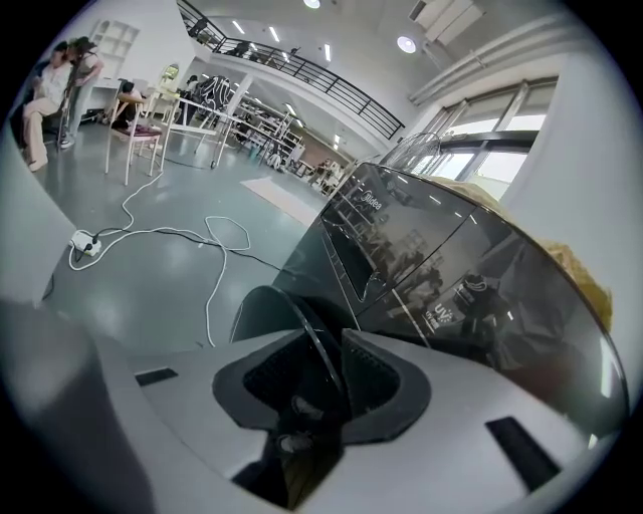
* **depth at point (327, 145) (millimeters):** 5683
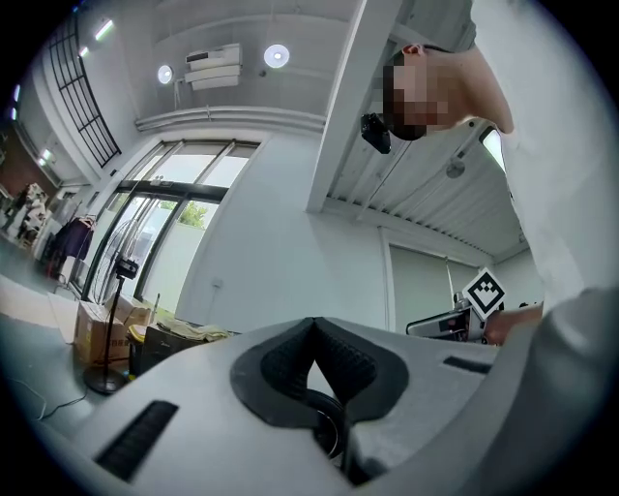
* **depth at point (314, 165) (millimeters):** 2502
